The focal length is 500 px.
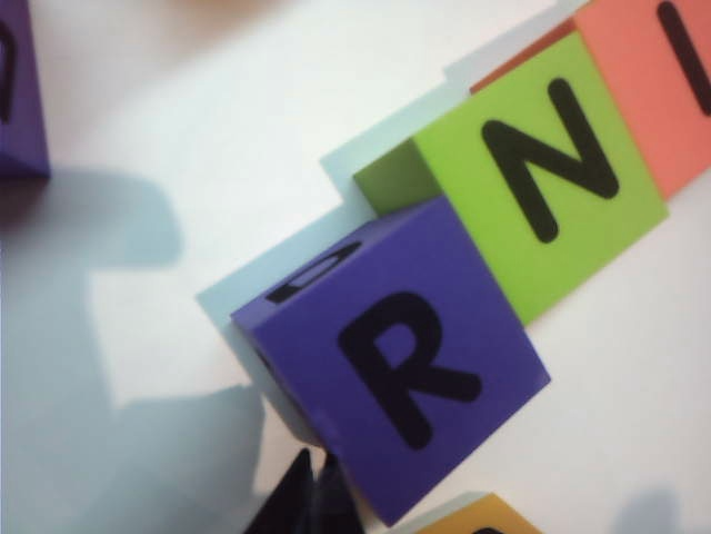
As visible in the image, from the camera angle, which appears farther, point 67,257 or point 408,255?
point 67,257

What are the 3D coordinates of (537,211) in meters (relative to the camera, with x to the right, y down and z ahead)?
(0.039, -0.013, 0.115)

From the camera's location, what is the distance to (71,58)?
135mm

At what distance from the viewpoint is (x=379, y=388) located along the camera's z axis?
103 millimetres

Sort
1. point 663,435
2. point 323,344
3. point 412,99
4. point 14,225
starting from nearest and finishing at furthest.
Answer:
1. point 323,344
2. point 14,225
3. point 412,99
4. point 663,435

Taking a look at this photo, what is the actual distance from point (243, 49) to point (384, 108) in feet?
0.15

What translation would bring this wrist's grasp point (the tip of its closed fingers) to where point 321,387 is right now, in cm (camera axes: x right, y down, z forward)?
(0.1, -1.4, 0.5)

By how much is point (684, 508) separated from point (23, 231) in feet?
0.79

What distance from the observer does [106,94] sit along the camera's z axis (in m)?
0.14

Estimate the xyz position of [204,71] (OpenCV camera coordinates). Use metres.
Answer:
(-0.045, -0.056, 0.144)

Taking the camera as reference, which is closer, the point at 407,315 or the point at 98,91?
the point at 407,315

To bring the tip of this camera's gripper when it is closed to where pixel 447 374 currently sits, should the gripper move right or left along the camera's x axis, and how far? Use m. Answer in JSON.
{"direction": "right", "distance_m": 0.027}

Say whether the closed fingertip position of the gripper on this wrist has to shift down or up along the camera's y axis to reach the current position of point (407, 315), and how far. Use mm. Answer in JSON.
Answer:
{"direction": "up", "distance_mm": 28}

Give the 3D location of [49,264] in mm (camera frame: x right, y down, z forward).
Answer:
(-84, -1, 134)

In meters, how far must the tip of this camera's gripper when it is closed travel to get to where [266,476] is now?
0.06

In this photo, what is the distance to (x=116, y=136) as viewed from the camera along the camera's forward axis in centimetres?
13.8

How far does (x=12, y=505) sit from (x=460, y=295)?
130 millimetres

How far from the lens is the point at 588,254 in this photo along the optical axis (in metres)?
0.12

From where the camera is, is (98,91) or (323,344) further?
(98,91)

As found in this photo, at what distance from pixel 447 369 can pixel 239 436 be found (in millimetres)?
73

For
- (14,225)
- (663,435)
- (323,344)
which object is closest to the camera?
(323,344)

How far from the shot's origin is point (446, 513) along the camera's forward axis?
0.16m

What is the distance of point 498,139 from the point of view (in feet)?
0.37

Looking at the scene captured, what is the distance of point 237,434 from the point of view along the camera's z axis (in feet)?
0.48

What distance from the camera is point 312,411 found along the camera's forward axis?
0.10 metres

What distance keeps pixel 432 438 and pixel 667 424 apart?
12.9 cm

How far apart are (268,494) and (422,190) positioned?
100 mm
